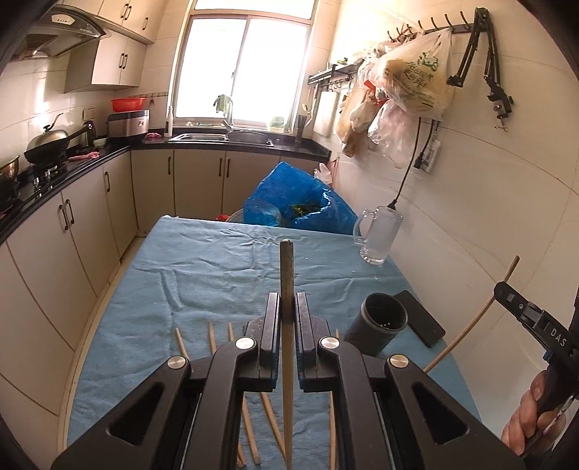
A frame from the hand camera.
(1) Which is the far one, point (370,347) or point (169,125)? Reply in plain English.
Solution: Probably point (169,125).
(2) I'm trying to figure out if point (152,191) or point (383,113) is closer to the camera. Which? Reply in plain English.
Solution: Closer: point (383,113)
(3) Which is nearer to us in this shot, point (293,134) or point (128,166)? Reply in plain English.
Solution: Point (128,166) is the nearer one.
